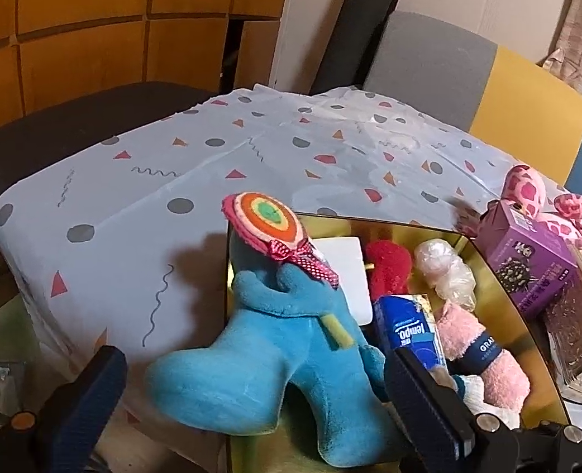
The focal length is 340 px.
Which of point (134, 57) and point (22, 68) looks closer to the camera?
point (22, 68)

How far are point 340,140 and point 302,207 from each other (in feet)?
0.796

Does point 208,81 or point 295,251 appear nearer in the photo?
point 295,251

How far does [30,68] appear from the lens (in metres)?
0.512

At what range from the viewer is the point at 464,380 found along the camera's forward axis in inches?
8.50

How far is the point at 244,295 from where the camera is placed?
0.188 meters

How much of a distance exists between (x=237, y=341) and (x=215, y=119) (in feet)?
1.735

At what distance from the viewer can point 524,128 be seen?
2.864 ft

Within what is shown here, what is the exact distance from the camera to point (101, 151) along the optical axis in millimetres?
451

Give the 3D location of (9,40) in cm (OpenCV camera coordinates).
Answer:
(-55.2, -41.7, 43.2)

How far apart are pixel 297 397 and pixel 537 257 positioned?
0.299m

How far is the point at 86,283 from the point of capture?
10.59 inches

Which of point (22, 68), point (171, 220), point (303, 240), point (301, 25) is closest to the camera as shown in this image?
point (303, 240)

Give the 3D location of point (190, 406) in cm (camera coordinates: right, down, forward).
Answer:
(-4.1, 7.1, 12.7)

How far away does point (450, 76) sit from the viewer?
0.942 metres

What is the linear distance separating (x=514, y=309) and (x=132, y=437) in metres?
0.742

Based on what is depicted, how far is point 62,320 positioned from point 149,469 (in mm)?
513

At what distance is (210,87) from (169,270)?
104.5cm

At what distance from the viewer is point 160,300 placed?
0.273 metres

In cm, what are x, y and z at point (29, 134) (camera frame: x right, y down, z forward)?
(-45.4, -19.0, 45.7)

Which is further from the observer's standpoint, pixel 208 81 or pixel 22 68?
pixel 208 81

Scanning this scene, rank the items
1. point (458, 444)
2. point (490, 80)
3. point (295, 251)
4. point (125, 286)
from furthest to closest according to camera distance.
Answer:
point (490, 80) > point (125, 286) > point (295, 251) > point (458, 444)

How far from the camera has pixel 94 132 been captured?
49.6cm
